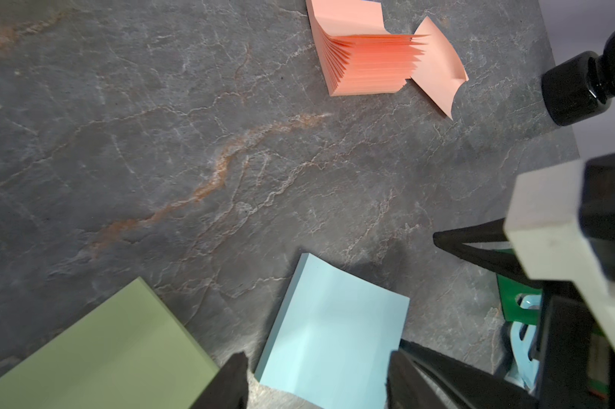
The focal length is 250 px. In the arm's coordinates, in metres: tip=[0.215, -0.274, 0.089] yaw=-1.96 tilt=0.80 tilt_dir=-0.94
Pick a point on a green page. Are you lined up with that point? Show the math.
Green page: pixel (101, 392)
Going straight down, the gripper lands at: (257, 331)
Gap right in the picture ~ -0.074 m
Gap up in the picture ~ -0.020 m
Picture right, in the arm's axes = (cos(yaw), sin(yaw)) = (cos(-1.96), sin(-1.96)) = (-0.379, -0.925)
Picture up, in the arm's axes = (-sin(yaw), cos(yaw)) = (0.925, -0.379)
Move = gap right * picture right + gap up * picture up = -0.074 * (-0.379, -0.925) + (-0.020) * (0.925, -0.379) = (0.010, 0.076) m
Goal = tip + move = (0.215, -0.274) + (0.010, 0.076) = (0.225, -0.198) m
Length of the move = sqrt(0.010**2 + 0.076**2) = 0.077 m
Lined up (within 0.02 m)? 0.077 >= 0.02, so no
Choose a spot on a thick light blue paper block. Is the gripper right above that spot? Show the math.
Thick light blue paper block: pixel (335, 334)
Going straight down, the gripper lands at: (257, 331)
Gap right in the picture ~ 0.043 m
Gap up in the picture ~ -0.003 m
Picture right, in the arm's axes = (cos(yaw), sin(yaw)) = (cos(-1.96), sin(-1.96)) = (-0.379, -0.925)
Picture up, in the arm's axes = (-sin(yaw), cos(yaw)) = (0.925, -0.379)
Move = gap right * picture right + gap up * picture up = 0.043 * (-0.379, -0.925) + (-0.003) * (0.925, -0.379) = (-0.019, -0.039) m
Goal = tip + move = (0.215, -0.274) + (-0.019, -0.039) = (0.196, -0.313) m
Length of the move = sqrt((-0.019)**2 + (-0.039)**2) = 0.043 m
Lined up (within 0.02 m)? 0.043 >= 0.02, so no
